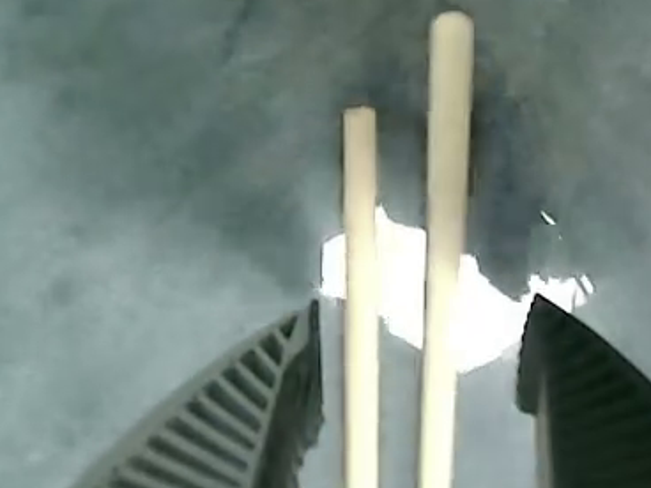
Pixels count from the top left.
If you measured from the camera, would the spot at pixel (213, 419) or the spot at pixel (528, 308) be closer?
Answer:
The spot at pixel (213, 419) is in front.
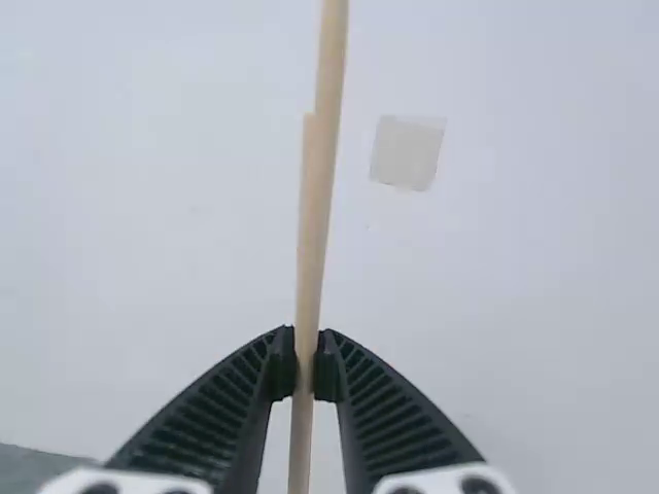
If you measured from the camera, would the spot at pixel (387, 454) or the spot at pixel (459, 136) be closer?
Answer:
The spot at pixel (387, 454) is in front.
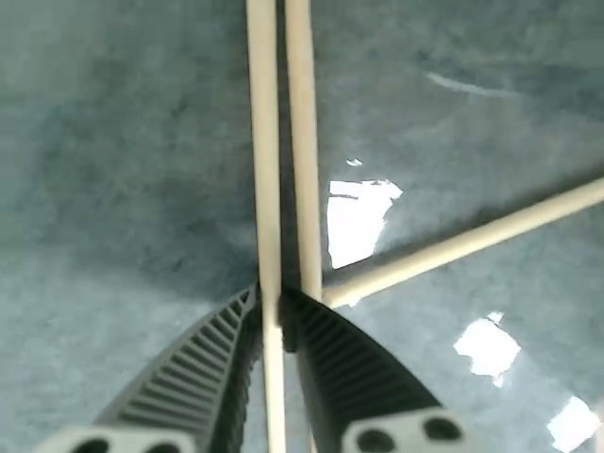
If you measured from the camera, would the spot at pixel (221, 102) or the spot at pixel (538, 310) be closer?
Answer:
The spot at pixel (221, 102) is in front.
